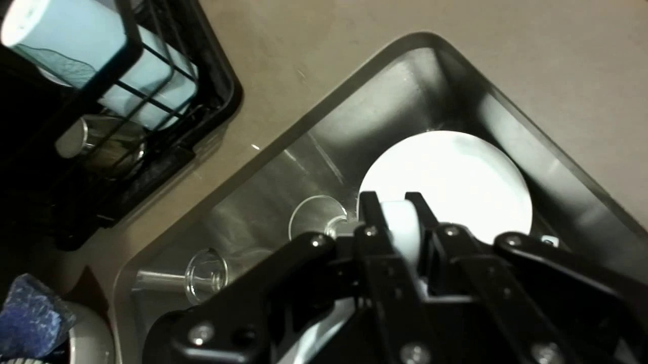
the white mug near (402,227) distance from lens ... 14.2 cm
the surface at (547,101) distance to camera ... 23.5 cm
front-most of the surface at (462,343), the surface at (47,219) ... the surface at (462,343)
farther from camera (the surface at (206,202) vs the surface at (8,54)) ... the surface at (8,54)
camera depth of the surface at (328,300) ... 12.2 cm
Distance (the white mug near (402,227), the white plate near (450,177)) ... 26.9 cm
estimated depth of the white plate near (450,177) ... 39.1 cm
